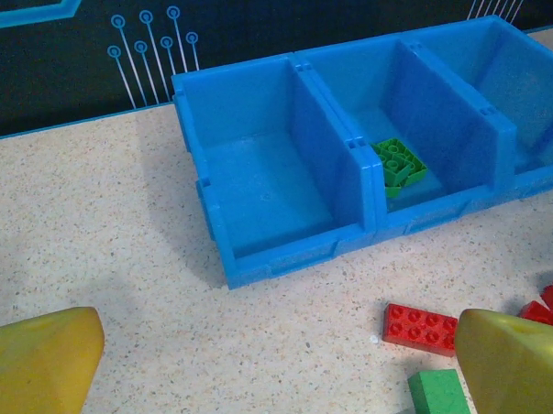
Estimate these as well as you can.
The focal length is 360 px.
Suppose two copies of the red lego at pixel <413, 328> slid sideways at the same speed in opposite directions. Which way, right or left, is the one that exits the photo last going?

left

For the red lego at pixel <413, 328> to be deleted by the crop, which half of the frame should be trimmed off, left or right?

right

